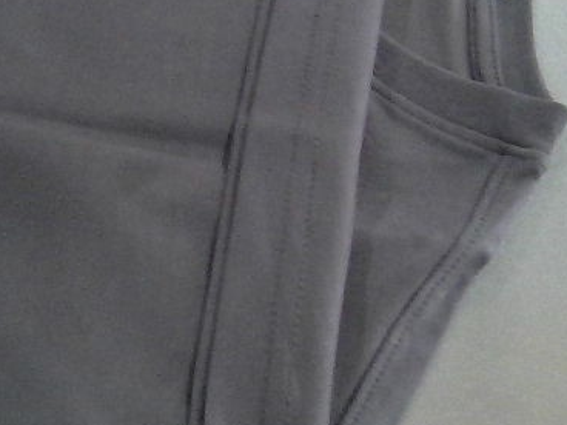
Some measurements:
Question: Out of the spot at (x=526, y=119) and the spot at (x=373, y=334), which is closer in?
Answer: the spot at (x=373, y=334)

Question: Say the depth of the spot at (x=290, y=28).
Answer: 230 millimetres

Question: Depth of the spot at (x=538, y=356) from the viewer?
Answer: 213 millimetres

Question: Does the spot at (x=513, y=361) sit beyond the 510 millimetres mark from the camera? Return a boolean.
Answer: false

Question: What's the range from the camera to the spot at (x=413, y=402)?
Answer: 200 millimetres

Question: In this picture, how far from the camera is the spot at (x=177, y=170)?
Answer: 207 millimetres

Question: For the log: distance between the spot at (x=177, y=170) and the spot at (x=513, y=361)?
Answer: 112 millimetres

